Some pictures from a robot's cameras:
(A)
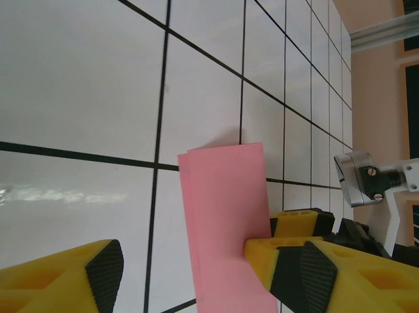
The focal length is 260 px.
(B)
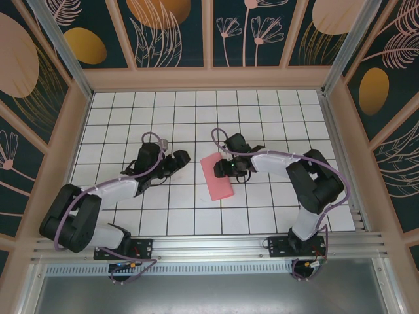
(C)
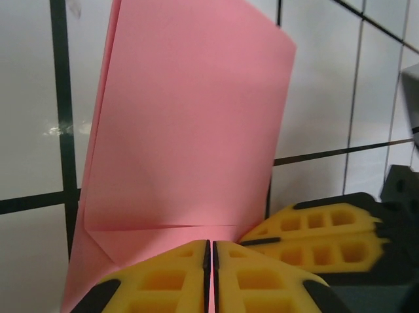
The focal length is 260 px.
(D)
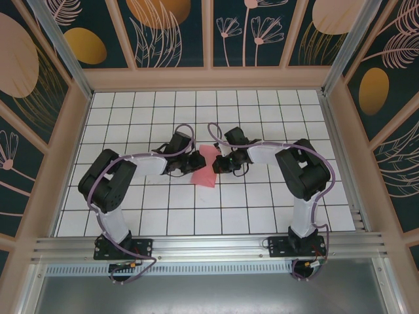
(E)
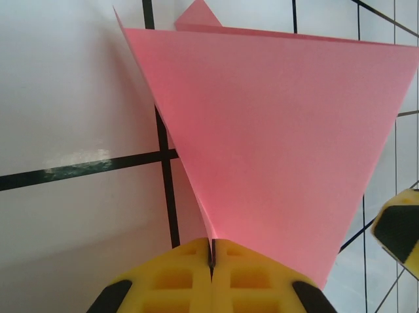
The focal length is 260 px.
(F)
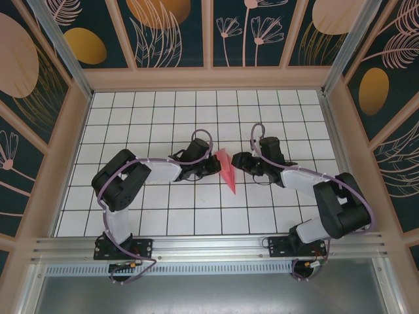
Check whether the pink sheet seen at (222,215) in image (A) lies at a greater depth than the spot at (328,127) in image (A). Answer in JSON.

{"value": false}

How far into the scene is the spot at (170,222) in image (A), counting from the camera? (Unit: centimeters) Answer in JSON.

{"value_cm": 18.2}

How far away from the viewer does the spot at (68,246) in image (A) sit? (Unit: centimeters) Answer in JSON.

{"value_cm": 13.0}

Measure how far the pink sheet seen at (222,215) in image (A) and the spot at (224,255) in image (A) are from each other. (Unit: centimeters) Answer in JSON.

{"value_cm": 3.3}

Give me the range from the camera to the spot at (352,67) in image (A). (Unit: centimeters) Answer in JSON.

{"value_cm": 72.8}

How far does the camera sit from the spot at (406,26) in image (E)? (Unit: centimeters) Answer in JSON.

{"value_cm": 30.7}

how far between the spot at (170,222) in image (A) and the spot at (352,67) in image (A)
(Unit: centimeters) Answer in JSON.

{"value_cm": 76.3}

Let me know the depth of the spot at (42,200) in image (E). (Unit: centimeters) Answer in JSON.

{"value_cm": 7.6}

